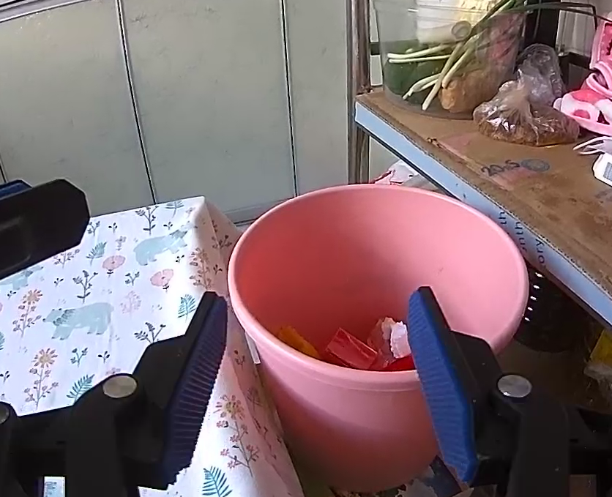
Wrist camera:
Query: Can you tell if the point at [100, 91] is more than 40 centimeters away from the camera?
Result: yes
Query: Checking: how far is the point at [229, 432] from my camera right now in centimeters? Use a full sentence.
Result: In camera coordinates, the point at [229, 432] has a depth of 24.8 centimeters.
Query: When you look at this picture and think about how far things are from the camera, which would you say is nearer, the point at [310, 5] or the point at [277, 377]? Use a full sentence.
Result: Of the point at [310, 5] and the point at [277, 377], the one in front from the camera's view is the point at [277, 377].
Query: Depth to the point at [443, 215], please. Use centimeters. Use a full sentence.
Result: The point at [443, 215] has a depth from the camera of 39.4 centimeters.
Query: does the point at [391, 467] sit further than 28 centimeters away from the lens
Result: yes
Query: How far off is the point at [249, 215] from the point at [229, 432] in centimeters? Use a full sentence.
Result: The straight-line distance between the point at [229, 432] and the point at [249, 215] is 105.6 centimeters.
